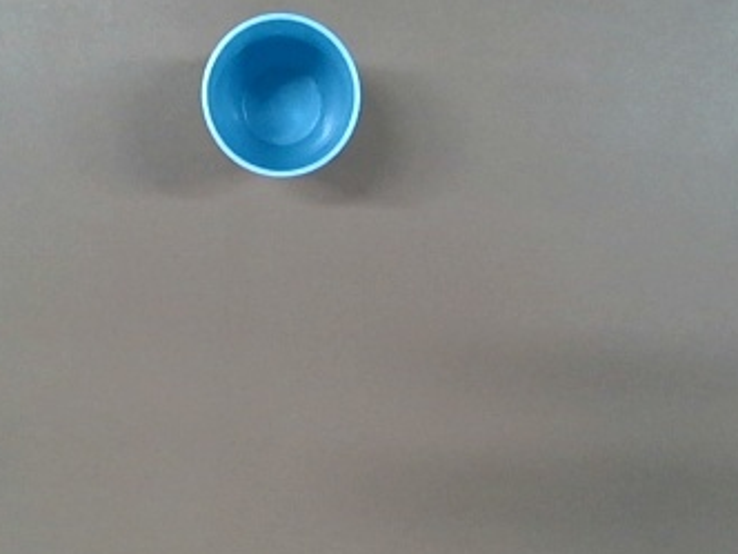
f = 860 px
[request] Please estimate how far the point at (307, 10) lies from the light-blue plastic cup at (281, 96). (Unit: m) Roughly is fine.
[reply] They're about 0.05 meters apart.
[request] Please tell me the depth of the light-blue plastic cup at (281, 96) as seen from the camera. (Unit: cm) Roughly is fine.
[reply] It's roughly 52 centimeters from the lens.
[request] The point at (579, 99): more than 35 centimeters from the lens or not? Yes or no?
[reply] yes
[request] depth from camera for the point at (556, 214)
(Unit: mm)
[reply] The point at (556, 214) sits about 551 millimeters away.
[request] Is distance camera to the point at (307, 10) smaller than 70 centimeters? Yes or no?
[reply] yes
